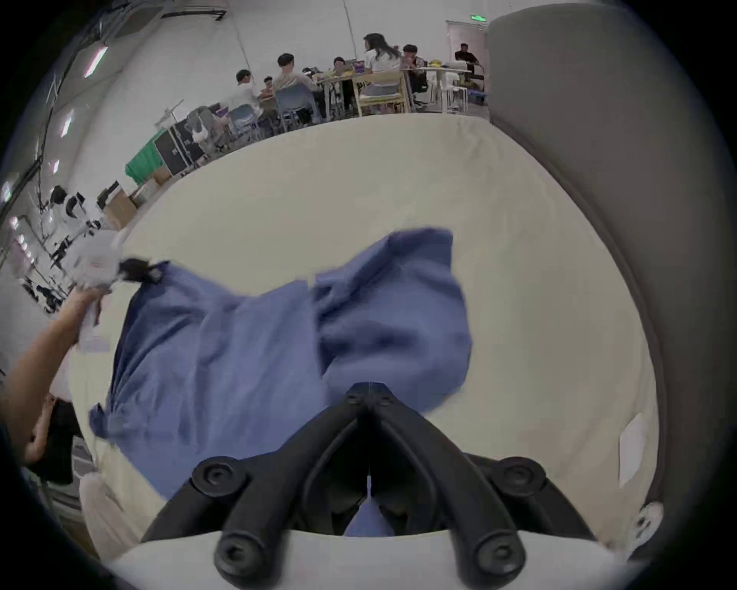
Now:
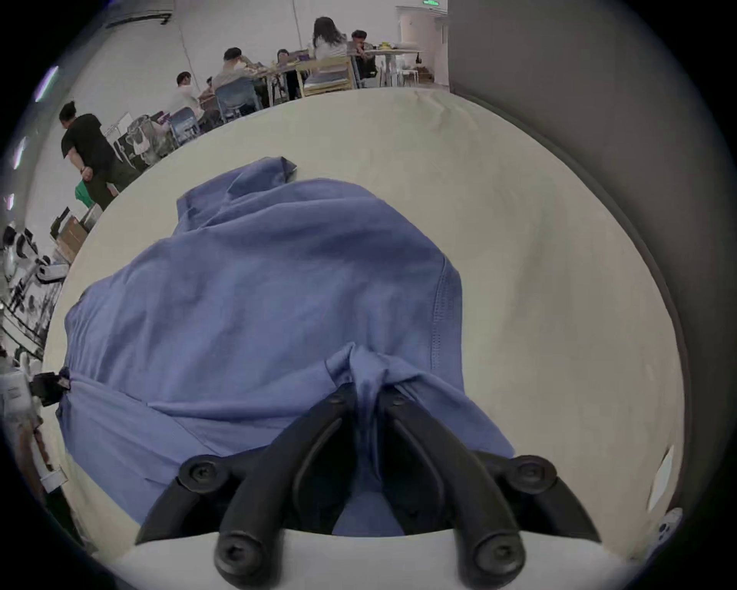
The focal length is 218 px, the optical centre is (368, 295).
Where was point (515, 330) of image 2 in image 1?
[482, 280]
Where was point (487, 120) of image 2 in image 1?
[509, 154]
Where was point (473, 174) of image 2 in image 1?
[480, 199]
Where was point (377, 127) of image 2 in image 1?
[423, 159]
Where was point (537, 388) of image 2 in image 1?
[492, 309]
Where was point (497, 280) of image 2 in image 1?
[477, 257]
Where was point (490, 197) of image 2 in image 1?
[486, 214]
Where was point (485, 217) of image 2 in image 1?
[479, 226]
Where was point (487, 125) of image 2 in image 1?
[507, 159]
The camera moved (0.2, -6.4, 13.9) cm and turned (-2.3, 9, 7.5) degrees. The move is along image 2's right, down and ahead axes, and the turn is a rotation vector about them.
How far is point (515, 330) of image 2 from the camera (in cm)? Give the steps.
Match in image 1: (482, 280)
Lens distortion: too large to triangulate
Depth ≈ 11.6 cm
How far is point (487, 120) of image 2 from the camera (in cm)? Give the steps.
Match in image 1: (509, 154)
Lens distortion: too large to triangulate
Depth ≈ 31.7 cm
